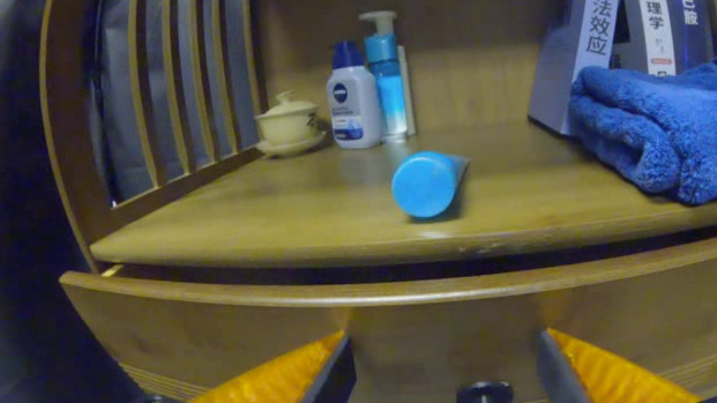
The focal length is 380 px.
I'd like the distance from the camera to the drawer at column 420, row 320. In inches, please. -> Depth: 5.2 inches.
So how far away from us is the folded blue towel at column 709, row 129 in this picture in inches? -> It's roughly 4.3 inches from the lens.
What depth would a depth sensor at the camera report for the spot at column 372, row 314 in inches? -> Its depth is about 5.4 inches.
How far from the camera would you say the spot at column 178, row 269 is in inches? -> Estimated at 8.3 inches.
distance camera the spot at column 484, row 386
In inches, please. -> It's about 5.1 inches away.
Need the farther of the spot at column 321, row 221 and the spot at column 715, row 328 from the camera. -> Probably the spot at column 321, row 221.
